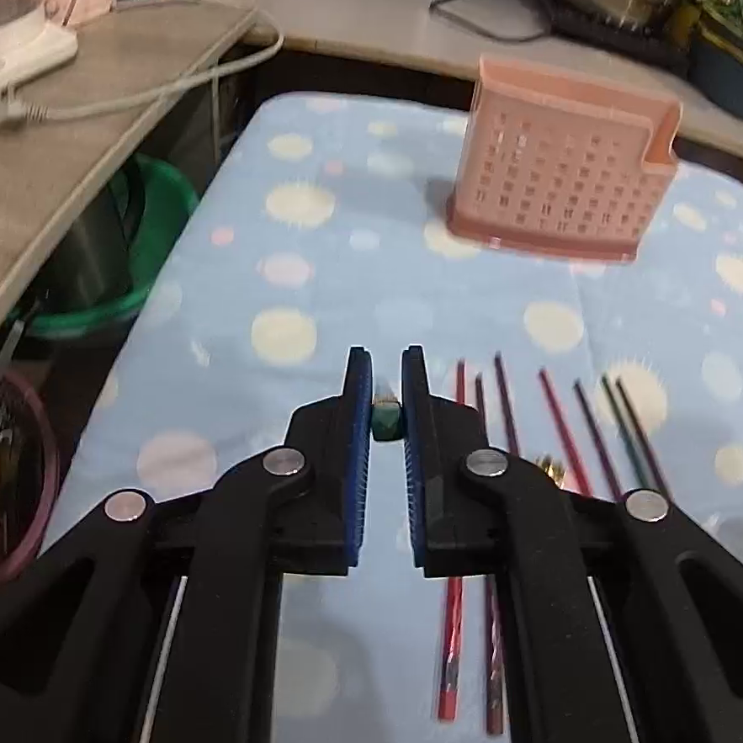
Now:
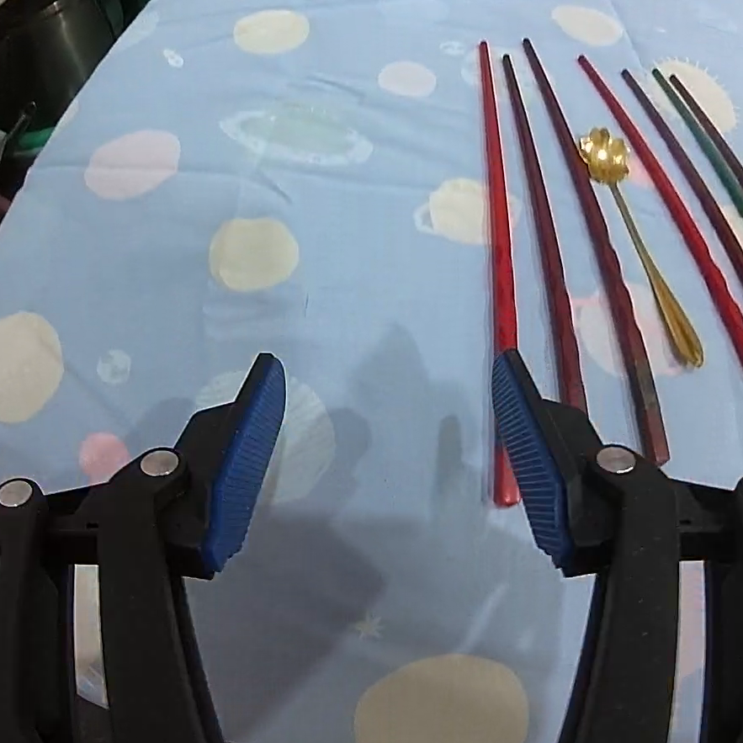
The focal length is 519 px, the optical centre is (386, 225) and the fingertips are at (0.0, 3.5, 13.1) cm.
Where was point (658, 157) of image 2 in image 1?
[589, 474]
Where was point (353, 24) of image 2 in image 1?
[352, 333]
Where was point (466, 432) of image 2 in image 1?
[421, 681]
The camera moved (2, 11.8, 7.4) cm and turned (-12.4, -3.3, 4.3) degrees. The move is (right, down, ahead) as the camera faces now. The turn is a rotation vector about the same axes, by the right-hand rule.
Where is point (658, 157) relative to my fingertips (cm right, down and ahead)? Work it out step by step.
Same point in image 1: (589, 474)
Lens distortion: too large to triangulate
Depth by eye: about 23.7 cm
Right of the camera: about 13.9 cm
Down from the camera: about -3.5 cm
From the fingertips = (right, down, depth) - fingertips = (13.9, -3.5, 23.7) - (0.0, 3.5, 13.1) = (13.9, -7.0, 10.6) cm
Between the fingers? no
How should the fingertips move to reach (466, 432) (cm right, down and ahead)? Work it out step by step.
Same point in image 1: (421, 681)
Lens distortion: too large to triangulate
Depth by eye: about 15.8 cm
Right of the camera: about 2.6 cm
Down from the camera: about 6.7 cm
From the fingertips = (right, down, depth) - fingertips = (2.6, 6.7, 15.8) - (0.0, 3.5, 13.1) = (2.6, 3.2, 2.7) cm
Between the fingers? no
